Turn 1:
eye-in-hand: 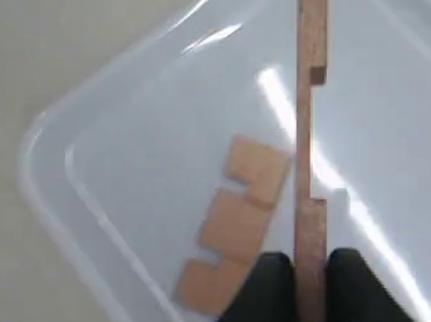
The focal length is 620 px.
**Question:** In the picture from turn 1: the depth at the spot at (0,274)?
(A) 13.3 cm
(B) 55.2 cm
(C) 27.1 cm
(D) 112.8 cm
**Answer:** C

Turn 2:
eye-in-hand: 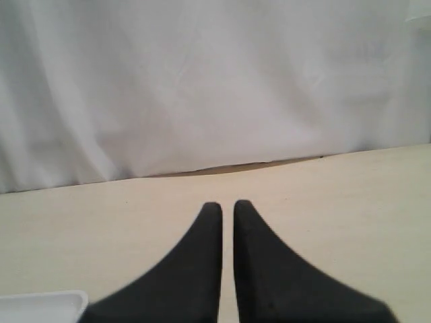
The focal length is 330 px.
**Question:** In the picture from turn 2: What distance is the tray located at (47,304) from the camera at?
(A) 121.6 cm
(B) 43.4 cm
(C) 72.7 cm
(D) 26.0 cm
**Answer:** B

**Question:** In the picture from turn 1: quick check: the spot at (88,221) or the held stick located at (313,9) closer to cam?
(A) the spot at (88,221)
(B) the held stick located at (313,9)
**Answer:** B

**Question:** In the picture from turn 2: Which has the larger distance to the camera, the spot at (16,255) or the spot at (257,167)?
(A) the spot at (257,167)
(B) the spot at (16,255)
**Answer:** A

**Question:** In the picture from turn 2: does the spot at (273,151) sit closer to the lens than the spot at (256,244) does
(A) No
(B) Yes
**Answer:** A

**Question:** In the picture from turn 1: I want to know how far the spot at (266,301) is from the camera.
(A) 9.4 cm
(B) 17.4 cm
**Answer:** A

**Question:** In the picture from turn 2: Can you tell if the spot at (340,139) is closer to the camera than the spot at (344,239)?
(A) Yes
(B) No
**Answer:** B

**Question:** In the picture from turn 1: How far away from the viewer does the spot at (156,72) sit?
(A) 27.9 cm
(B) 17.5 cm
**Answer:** A

